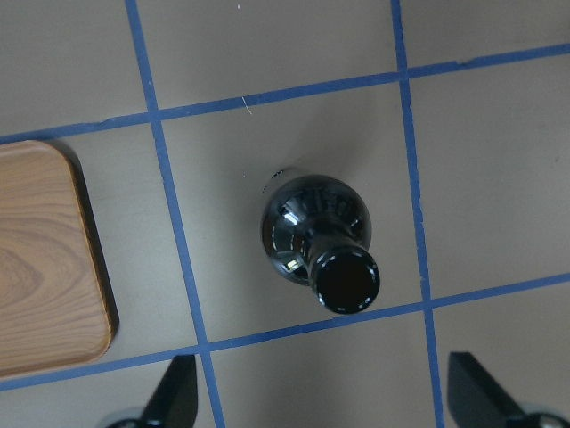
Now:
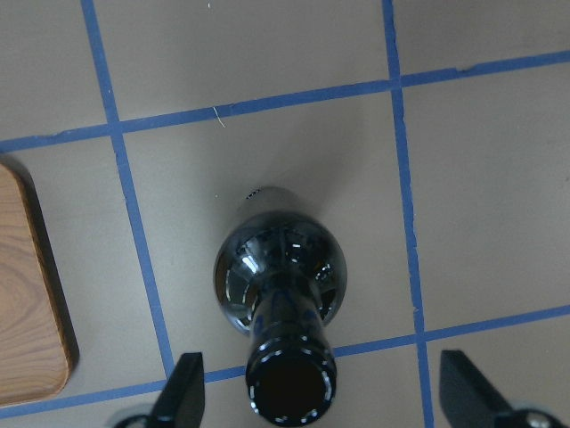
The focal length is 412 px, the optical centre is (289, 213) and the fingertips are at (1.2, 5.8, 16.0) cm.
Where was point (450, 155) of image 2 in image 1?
[452, 139]
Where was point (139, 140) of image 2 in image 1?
[176, 126]
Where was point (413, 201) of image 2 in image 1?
[420, 180]
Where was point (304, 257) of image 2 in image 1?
[337, 209]
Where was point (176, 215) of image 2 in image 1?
[208, 194]
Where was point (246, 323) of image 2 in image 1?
[290, 267]
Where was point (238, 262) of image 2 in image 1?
[281, 218]
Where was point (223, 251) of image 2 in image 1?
[267, 213]
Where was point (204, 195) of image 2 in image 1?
[233, 176]
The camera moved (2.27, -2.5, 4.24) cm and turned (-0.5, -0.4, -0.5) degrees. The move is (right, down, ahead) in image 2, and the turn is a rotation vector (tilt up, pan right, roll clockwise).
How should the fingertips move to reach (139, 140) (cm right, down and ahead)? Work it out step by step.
Same point in image 1: (176, 126)
Lens distortion: small
With the camera's turn undone = (176, 126) rotated by (0.5, 0.4, 0.5) degrees = (180, 121)
Parallax in x = 180 - 139 = 41 px
Pixels from centre = 180 - 289 = -109 px
Depth = (focal length * move right - pixels from centre * move ahead) / parallax = (412 * 2.27 - (-109) * 4.24) / 41 = (935.24 - (-462.16)) / 41 = 1397.4 / 41 = 34.1 cm
Right of the camera = (x - centre x) * depth / focal length = (139 - 289) * 34.1 / 412 = -12.4 cm
Down from the camera = (y - centre y) * depth / focal length = (140 - 213) * 34.1 / 412 = -6.0 cm
From the fingertips = (right, down, depth) - fingertips = (-12.4, -6.0, 34.1) - (1.2, 5.8, 16.0) = (-13.6, -11.8, 18.1) cm
Between the fingers? no
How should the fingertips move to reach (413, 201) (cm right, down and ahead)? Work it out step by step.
Same point in image 1: (420, 180)
Lens distortion: small
With the camera's turn undone = (420, 180) rotated by (0.5, 0.4, 0.5) degrees = (424, 177)
Parallax in y = 177 - 201 = -24 px
Pixels from centre = 177 - 213 = -36 px
Depth = (focal length * move down - pixels from centre * move ahead) / parallax = (412 * (-2.5) - (-36) * 4.24) / (-24) = (-1030 - (-152.64)) / (-24) = -877.36 / (-24) = 36.6 cm
Right of the camera = (x - centre x) * depth / focal length = (413 - 289) * 36.6 / 412 = 11.0 cm
Down from the camera = (y - centre y) * depth / focal length = (201 - 213) * 36.6 / 412 = -1.1 cm
From the fingertips = (right, down, depth) - fingertips = (11.0, -1.1, 36.6) - (1.2, 5.8, 16.0) = (9.8, -6.9, 20.6) cm
Between the fingers? no
